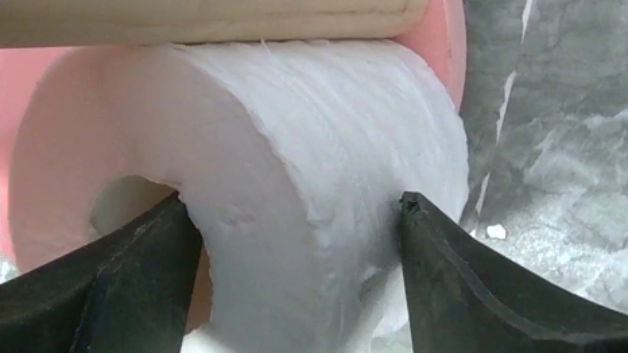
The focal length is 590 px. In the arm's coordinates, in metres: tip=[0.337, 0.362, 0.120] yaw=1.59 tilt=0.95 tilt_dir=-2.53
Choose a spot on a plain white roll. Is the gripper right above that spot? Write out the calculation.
Plain white roll: pixel (291, 131)
Spot straight below the gripper: (298, 201)
Error right in the picture ≈ 0.011 m
Error up in the picture ≈ 0.021 m
Picture right, in the arm's axes = (cos(yaw), sin(yaw)) = (cos(1.59), sin(1.59)) = (-0.019, 1.000)
Picture up, in the arm's axes = (-sin(yaw), cos(yaw)) = (-1.000, -0.019)
Move = error right × picture right + error up × picture up = 0.011 × (-0.019, 1.000) + 0.021 × (-1.000, -0.019) = (-0.021, 0.011) m
Goal = tip + move = (0.337, 0.362) + (-0.021, 0.011) = (0.316, 0.373) m
Distance to move = √((-0.021)² + 0.011²) = 0.024 m
Lined up (within 0.02 m)? 0.024 ≥ 0.02, so no
